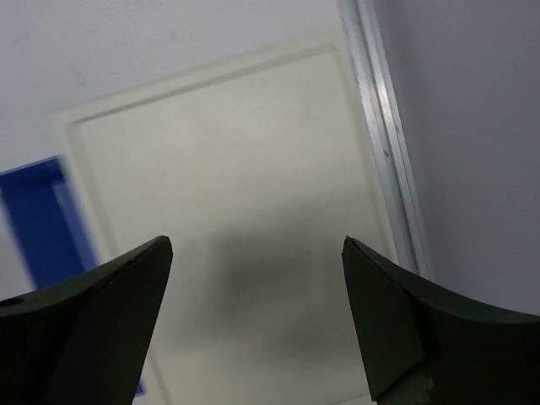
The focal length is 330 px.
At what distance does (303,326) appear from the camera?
0.669 ft

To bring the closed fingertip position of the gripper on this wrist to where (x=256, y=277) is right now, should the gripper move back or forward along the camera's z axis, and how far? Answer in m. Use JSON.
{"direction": "forward", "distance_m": 0.051}

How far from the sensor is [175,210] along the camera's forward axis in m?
0.195

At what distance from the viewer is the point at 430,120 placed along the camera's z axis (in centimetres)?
33.9

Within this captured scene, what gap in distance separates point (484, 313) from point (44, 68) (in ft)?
1.373

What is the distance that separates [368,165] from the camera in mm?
195

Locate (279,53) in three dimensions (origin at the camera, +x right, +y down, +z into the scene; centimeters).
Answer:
(0.5, -8.8, 18.8)

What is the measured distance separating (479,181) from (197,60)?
295 millimetres

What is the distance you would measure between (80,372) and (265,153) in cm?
14.0

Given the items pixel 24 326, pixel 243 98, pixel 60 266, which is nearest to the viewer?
pixel 24 326

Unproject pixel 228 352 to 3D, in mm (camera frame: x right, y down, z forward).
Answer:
(-26, 90, 205)

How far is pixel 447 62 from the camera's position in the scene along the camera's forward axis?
11.38 inches

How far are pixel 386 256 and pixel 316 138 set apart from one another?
0.271 feet

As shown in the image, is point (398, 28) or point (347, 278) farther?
point (398, 28)

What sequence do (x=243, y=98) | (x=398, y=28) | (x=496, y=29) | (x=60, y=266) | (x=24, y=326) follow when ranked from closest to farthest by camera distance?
1. (x=24, y=326)
2. (x=243, y=98)
3. (x=496, y=29)
4. (x=60, y=266)
5. (x=398, y=28)

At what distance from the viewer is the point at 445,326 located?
0.212ft

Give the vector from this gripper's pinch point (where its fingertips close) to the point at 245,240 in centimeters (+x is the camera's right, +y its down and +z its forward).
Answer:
(-0.8, 0.3, 4.8)

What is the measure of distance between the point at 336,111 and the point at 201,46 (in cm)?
21.3

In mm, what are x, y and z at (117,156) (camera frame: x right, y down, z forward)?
(-89, -30, 191)

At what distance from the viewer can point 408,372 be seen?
3.18 inches

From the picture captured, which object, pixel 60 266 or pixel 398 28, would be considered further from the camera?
pixel 398 28

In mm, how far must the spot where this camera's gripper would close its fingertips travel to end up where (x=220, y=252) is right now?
55

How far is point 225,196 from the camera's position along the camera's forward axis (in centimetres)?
19.5

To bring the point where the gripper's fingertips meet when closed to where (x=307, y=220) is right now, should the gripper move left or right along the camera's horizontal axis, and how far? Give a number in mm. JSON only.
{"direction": "right", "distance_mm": 28}

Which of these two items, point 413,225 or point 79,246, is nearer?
point 79,246

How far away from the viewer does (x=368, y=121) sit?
0.365 meters

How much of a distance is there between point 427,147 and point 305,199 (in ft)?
0.753
